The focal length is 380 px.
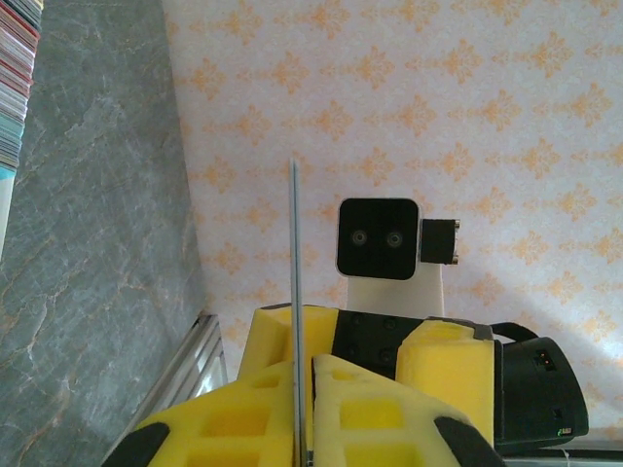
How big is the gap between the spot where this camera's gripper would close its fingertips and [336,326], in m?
0.09

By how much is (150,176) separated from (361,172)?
0.31 meters

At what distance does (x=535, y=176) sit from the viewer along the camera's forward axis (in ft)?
1.91

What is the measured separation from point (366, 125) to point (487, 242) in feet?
0.89

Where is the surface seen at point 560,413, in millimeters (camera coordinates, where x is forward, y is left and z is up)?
(203, -136, -96)

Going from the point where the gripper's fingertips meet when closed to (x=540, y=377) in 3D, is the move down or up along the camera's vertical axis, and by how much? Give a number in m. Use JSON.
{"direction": "down", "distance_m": 0.045}

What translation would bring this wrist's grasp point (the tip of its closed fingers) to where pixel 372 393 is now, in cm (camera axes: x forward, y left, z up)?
(-2.2, -1.1, 0.5)

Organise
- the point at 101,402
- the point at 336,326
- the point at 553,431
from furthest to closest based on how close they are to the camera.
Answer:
the point at 101,402 > the point at 553,431 > the point at 336,326

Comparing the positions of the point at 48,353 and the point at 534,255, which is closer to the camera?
the point at 48,353

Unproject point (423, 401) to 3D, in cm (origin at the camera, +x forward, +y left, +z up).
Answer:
(6.8, -2.1, -3.0)

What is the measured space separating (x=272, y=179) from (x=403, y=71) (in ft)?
0.82

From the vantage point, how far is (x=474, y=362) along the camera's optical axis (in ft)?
0.36

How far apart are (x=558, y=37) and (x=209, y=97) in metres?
0.50

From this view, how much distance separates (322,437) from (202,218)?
592mm

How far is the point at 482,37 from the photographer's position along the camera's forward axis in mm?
532

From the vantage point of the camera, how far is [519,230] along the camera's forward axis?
606mm

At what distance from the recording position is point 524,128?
563mm

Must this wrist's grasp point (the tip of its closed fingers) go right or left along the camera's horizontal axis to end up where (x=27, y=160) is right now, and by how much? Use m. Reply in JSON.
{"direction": "left", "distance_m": 0.199}

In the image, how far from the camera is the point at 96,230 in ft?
1.13

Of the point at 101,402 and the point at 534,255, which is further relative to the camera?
the point at 534,255

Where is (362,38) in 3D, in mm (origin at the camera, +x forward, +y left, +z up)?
(542, -79, 279)

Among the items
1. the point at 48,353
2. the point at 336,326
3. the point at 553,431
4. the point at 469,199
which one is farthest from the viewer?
the point at 469,199

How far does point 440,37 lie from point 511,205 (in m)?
0.28

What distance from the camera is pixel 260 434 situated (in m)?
0.06

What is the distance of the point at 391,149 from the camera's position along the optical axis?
583mm

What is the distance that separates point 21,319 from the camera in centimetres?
26.0

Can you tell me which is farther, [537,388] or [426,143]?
[426,143]
